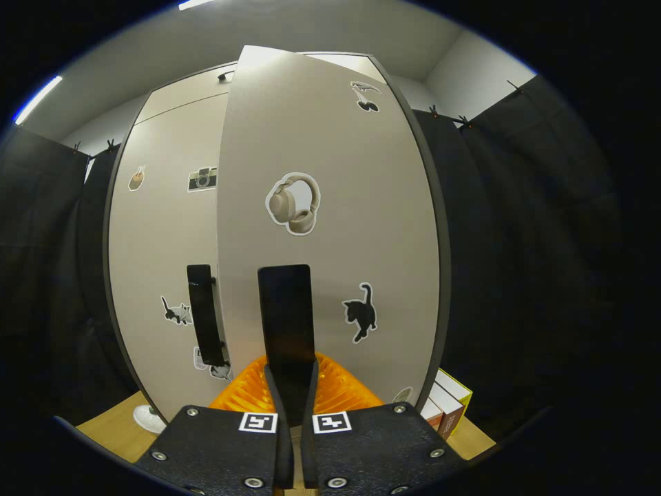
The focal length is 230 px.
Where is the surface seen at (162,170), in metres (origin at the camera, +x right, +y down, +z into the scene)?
(-0.201, -0.113, 0.198)

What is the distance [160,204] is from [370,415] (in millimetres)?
284

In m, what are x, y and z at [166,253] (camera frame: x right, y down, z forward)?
(-0.178, 0.006, 0.194)

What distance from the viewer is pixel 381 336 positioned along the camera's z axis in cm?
18.3

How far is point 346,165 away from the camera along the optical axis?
0.179 m

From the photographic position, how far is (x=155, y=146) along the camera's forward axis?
0.645 feet

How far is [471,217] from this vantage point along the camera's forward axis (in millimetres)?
595

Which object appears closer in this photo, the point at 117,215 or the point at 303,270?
the point at 303,270

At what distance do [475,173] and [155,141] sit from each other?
84.8 centimetres

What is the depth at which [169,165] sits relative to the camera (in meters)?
0.199

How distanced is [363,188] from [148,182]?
254 millimetres

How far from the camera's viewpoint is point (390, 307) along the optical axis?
0.187 m

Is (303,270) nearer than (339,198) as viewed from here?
Yes

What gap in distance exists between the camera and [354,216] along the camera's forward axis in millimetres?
179

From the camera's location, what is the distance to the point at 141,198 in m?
0.192

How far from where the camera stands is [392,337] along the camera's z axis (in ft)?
0.614

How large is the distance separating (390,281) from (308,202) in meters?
0.103

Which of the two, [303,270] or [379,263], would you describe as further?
[379,263]

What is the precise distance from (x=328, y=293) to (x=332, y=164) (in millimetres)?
120

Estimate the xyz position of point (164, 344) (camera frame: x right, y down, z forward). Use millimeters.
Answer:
(-193, 132, 184)

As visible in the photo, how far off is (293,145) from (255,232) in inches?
3.54
